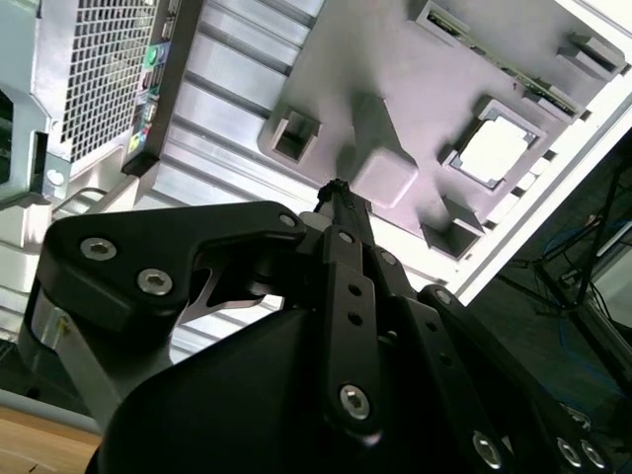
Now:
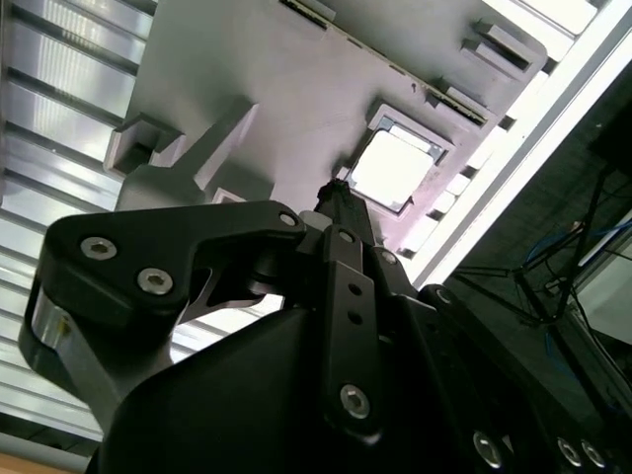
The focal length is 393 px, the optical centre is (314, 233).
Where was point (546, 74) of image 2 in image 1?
[621, 76]
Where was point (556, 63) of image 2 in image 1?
[629, 67]
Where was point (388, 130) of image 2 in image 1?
[494, 120]
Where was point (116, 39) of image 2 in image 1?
[276, 47]
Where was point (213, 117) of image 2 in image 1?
[347, 109]
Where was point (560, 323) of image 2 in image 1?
[580, 310]
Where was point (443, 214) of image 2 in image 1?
[524, 191]
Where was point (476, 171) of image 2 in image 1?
[555, 155]
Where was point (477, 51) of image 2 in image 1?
[576, 57]
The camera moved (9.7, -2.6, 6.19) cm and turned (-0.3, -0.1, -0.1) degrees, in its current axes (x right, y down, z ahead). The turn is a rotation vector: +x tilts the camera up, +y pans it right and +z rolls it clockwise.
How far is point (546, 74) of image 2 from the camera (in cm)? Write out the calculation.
In image 1: (621, 76)
Lens distortion: small
Corrected for the turn = (621, 76) rotated by (0.3, 0.1, 0.1) degrees = (623, 74)
Disparity in x = 623 − 546 = 77 px
Pixels from centre = 623 − 314 = 309 px
Depth = (focal length × move right − pixels from centre × move ahead) ÷ disparity = (393 × 9.7 − 309 × 6.19) ÷ 77 = (3812.1 − 1912.71) ÷ 77 = 1899.39 ÷ 77 = 24.7 cm
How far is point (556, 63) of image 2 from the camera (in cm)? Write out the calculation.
In image 1: (629, 67)
Lens distortion: small
Corrected for the turn = (629, 67) rotated by (0.3, 0.1, 0.1) degrees = (631, 65)
Disparity in x = 631 − 556 = 75 px
Pixels from centre = 631 − 314 = 317 px
Depth = (focal length × move right − pixels from centre × move ahead) ÷ disparity = (393 × 9.7 − 317 × 6.19) ÷ 75 = (3812.1 − 1962.23) ÷ 75 = 1849.87 ÷ 75 = 24.7 cm
